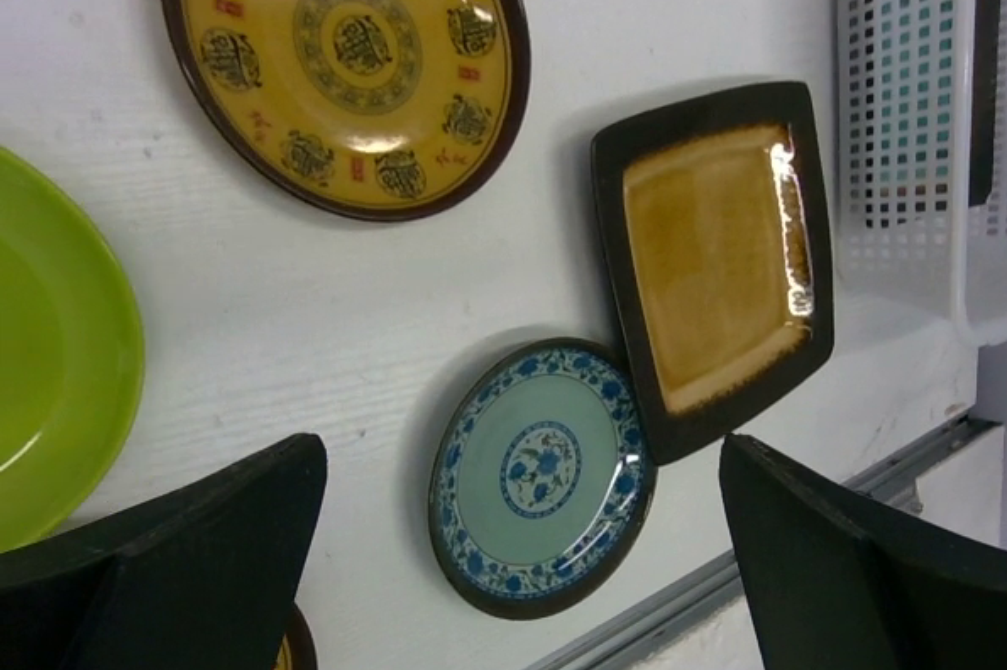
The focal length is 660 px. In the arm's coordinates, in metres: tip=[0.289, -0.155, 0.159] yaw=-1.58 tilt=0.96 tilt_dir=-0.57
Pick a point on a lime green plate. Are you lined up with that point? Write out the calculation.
Lime green plate: pixel (70, 315)
Spot straight below the gripper: (305, 380)
Offset right in the image ≈ -0.079 m
Offset up in the image ≈ 0.030 m
Image right, in the arm's axes = (cos(yaw), sin(yaw)) = (cos(-1.58), sin(-1.58)) = (-0.009, -1.000)
Image up, in the arm's axes = (-sin(yaw), cos(yaw)) = (1.000, -0.009)
Move = offset right × image right + offset up × image up = -0.079 × (-0.009, -1.000) + 0.030 × (1.000, -0.009) = (0.031, 0.079) m
Goal = tip + move = (0.289, -0.155) + (0.031, 0.079) = (0.320, -0.076) m
Length of the move = √(0.031² + 0.079²) = 0.085 m
Lined up (within 0.02 m)? 0.085 ≥ 0.02, so no
